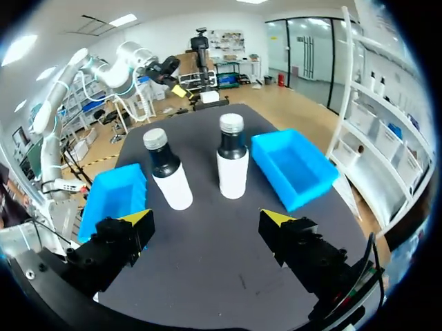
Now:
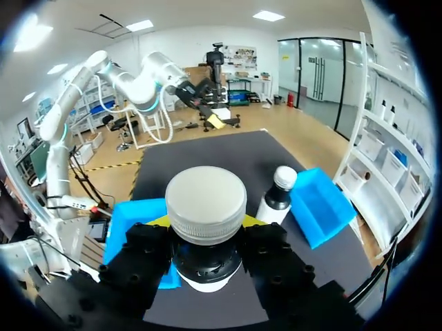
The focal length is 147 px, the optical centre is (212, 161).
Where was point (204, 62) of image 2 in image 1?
[190, 48]
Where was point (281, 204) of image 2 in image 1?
[235, 153]
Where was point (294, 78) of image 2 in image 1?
[284, 58]
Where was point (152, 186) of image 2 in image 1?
[131, 160]
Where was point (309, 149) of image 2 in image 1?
[301, 126]
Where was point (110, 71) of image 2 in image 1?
[92, 65]
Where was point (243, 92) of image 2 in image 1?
[232, 74]
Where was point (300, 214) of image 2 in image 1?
[273, 177]
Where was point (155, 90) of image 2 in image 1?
[128, 74]
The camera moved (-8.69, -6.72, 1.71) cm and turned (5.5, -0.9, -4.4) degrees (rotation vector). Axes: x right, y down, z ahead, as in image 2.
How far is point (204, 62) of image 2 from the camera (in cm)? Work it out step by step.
In image 1: (190, 48)
Lens distortion: too large to triangulate
Estimated depth ~ 346.5 cm
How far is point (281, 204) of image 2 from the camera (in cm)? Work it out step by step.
In image 1: (235, 153)
Lens distortion: too large to triangulate
Estimated depth ~ 24.7 cm
